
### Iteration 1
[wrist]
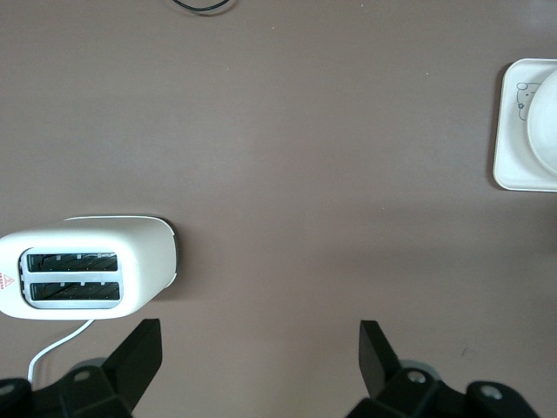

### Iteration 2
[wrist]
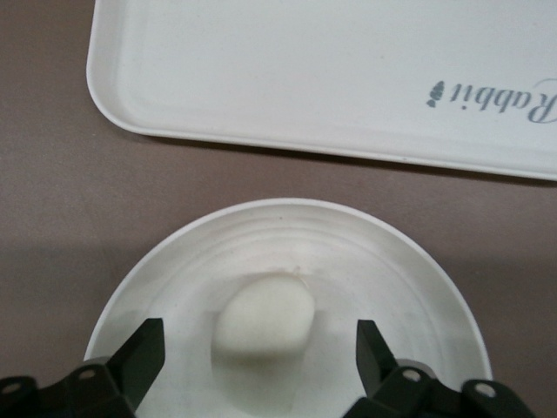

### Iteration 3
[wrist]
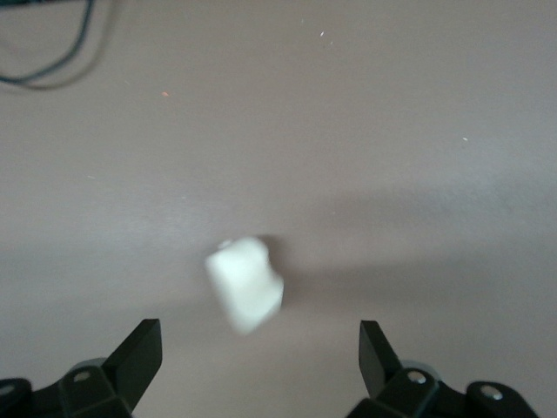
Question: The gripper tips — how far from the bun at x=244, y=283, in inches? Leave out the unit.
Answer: 5.6

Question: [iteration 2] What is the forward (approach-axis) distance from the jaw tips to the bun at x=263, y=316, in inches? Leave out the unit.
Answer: 0.4

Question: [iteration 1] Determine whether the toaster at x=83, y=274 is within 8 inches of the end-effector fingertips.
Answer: Nope.

